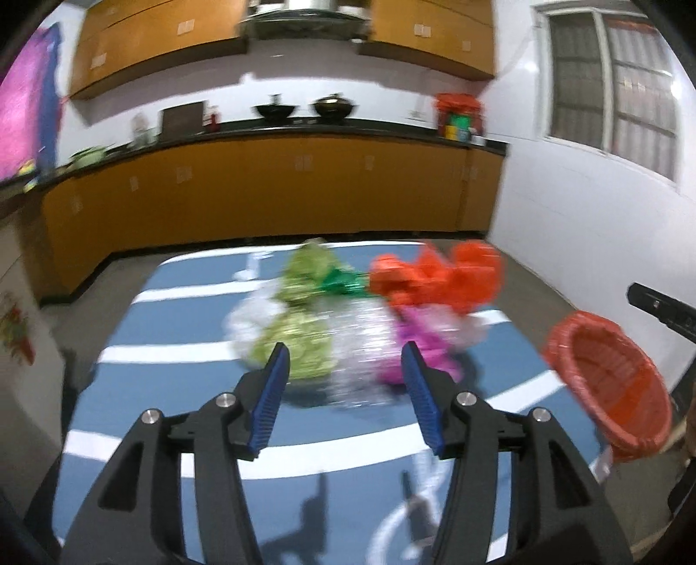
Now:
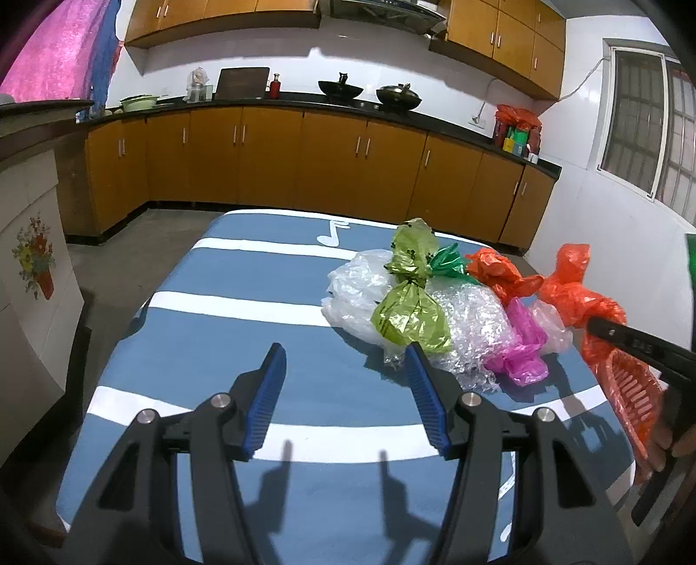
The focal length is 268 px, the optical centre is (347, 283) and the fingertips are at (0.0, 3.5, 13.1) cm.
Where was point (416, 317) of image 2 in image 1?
[296, 344]
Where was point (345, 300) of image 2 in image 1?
[239, 335]
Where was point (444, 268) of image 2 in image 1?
[330, 288]
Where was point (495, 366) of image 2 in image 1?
[394, 378]
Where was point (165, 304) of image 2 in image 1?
[111, 358]
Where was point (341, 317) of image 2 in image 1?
[239, 351]
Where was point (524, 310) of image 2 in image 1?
[418, 315]
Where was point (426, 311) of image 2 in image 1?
[306, 336]
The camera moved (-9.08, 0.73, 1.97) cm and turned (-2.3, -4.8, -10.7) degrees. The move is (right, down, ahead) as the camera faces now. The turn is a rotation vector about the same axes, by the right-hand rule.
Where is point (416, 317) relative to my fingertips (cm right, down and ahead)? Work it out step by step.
Match in image 1: (296, 344)
Lens distortion: small
With the camera's turn undone = (296, 344) rotated by (2.3, 4.8, 10.7) degrees = (310, 324)
Disparity in x = 310 − 416 = -106 px
Pixels from centre = 310 − 347 = -37 px
Depth = (focal length × move right − pixels from centre × move ahead) / disparity = (268 × (-9.08) − (-37) × 1.97) / (-106) = (-2433.44 − (-72.89)) / (-106) = -2360.55 / (-106) = 22.3 cm
Right of the camera ≈ 5.9 cm
Down from the camera ≈ 2.9 cm
Offset = (right, down, depth) − fingertips = (5.9, 2.9, 22.3) − (0.0, 3.5, 13.1) = (5.9, -0.6, 9.2) cm
Between the fingers? no
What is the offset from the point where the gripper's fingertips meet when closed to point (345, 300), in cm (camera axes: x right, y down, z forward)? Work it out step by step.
Match in image 1: (239, 335)
Lens distortion: too large to triangulate
Depth ≈ 23.6 cm
Right of the camera = (x − centre x) × depth / focal length = (345 − 347) × 23.6 / 268 = -0.2 cm
Down from the camera = (y − centre y) × depth / focal length = (300 − 283) × 23.6 / 268 = 1.5 cm
Offset = (right, down, depth) − fingertips = (-0.2, 1.5, 23.6) − (0.0, 3.5, 13.1) = (-0.2, -2.0, 10.5) cm
Between the fingers? no
